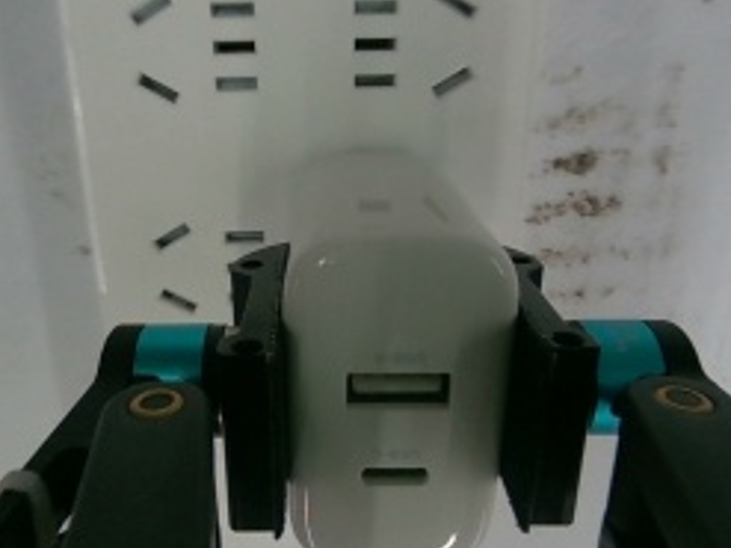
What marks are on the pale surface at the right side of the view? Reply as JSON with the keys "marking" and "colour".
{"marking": "blotchy stains", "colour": "brown"}
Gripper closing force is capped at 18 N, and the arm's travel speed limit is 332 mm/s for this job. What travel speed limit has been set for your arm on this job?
The arm's travel speed limit is 332 mm/s.
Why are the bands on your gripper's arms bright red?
They aren't red; the bands on the gripper's arms are teal.
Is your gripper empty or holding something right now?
Your gripper is holding a white block between its two fingers.
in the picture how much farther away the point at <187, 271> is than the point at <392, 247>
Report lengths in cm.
4.7 cm
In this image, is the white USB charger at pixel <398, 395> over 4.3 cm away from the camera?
yep
